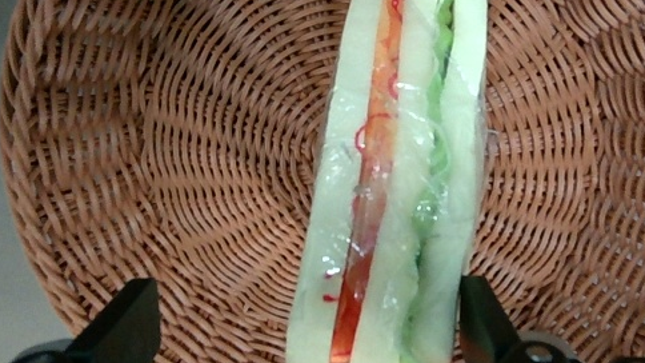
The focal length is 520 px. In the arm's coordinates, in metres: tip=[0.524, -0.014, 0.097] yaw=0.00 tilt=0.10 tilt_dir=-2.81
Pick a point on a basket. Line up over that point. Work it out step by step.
Basket: at (179, 18)
Spot straight below the gripper: (342, 278)
Gap right in the picture ≈ -0.085 m
Gap up in the picture ≈ 0.082 m
Picture right, in the arm's axes = (cos(yaw), sin(yaw)) = (cos(0.00), sin(0.00)) = (1.000, 0.000)
Picture up, in the arm's axes = (-sin(yaw), cos(yaw)) = (0.000, 1.000)
Move = gap right * picture right + gap up * picture up = -0.085 * (1.000, 0.000) + 0.082 * (0.000, 1.000) = (-0.085, 0.082) m
Goal = tip + move = (0.524, -0.014) + (-0.085, 0.082) = (0.439, 0.068) m
Length of the move = sqrt((-0.085)^2 + 0.082^2) = 0.118 m
Lined up before moving (within 0.02 m)? 0.118 >= 0.02, so no
